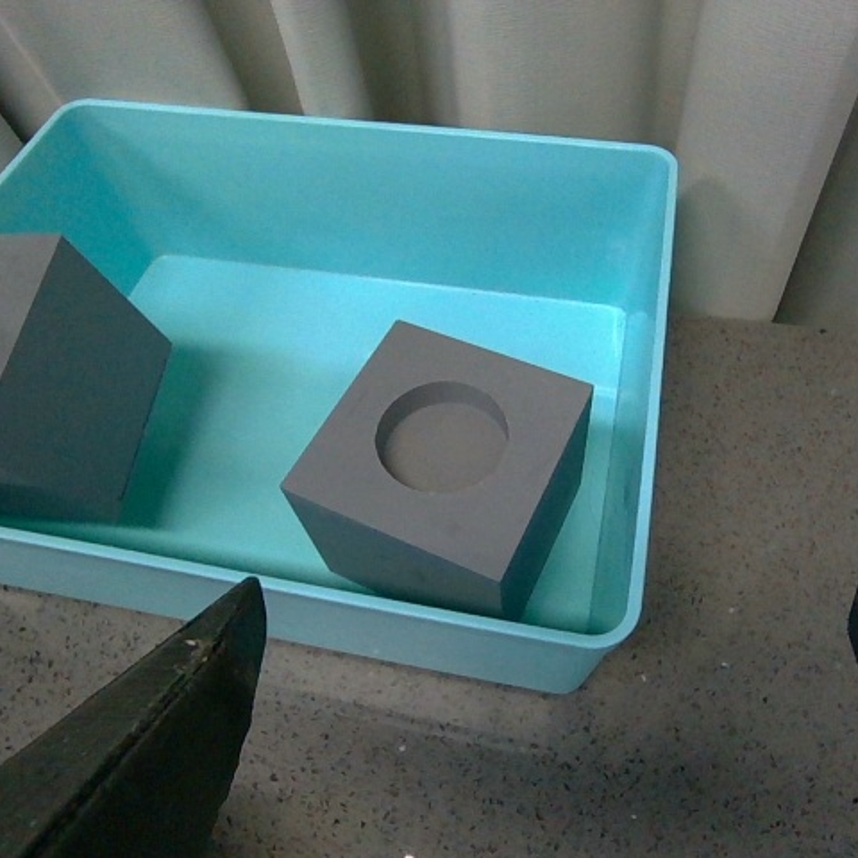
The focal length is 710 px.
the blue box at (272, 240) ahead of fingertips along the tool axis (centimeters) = 34
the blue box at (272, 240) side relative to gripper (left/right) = left
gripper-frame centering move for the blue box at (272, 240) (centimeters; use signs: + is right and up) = (-13, -4)
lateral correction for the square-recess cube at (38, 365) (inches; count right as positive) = -7
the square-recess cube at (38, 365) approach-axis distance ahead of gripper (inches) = 7
